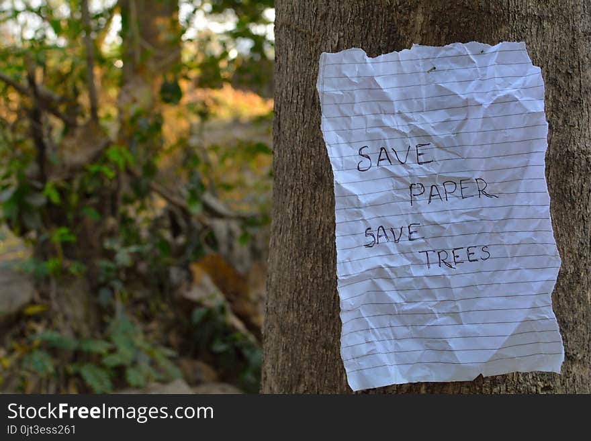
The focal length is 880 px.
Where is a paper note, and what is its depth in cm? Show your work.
Pixel: (440, 214)
Opposite edges: (424, 47), (454, 380)
Size in the image = √((454 − 424)² + (380 − 47)²) = 334 px
Actual size ≈ 17.0 cm
Distance = focal length × actual size ÷ size in the image = 880 × 17.0 ÷ 334 = 44.8 cm
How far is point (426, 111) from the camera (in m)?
0.45
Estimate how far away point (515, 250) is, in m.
0.44
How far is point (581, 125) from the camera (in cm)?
45.7
